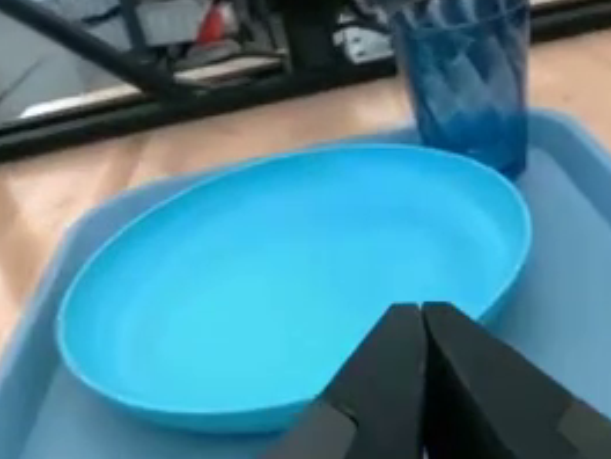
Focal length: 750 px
What depth would a depth sensor at the camera report for the plate @ x=292, y=283? In cm, please. Leave out the unit.
41.7
please estimate depth for the cup @ x=464, y=75
In cm, please. Leave out the unit.
42.8
What's the distance to the spot at x=364, y=372 from the camera position? In cm, please. Leave out the unit.
8.1
What's the camera-distance offset of the spot at x=308, y=135 beyond the spot at x=591, y=216? In cm, please. Leave out the unit.
20.6
What's the depth to the spot at x=589, y=142? In cm, please. Leave out the unit.
43.7
What's the distance between the spot at x=308, y=135 and the cup @ x=464, y=75? In cm, please. Leave out the unit.
20.5
